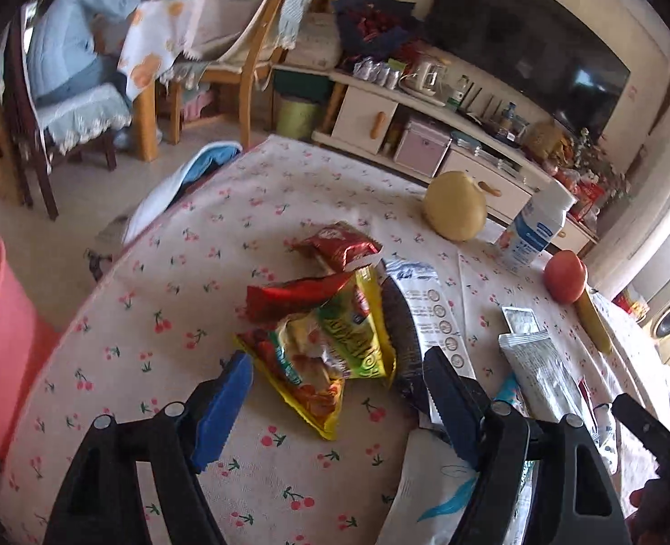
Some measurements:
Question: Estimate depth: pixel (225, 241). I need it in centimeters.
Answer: 22.5

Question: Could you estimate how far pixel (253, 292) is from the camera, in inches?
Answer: 6.4

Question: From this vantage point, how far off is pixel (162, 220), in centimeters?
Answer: 22.1

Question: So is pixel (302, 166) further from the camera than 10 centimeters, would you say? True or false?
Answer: True

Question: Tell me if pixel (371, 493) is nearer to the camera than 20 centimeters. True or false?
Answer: True

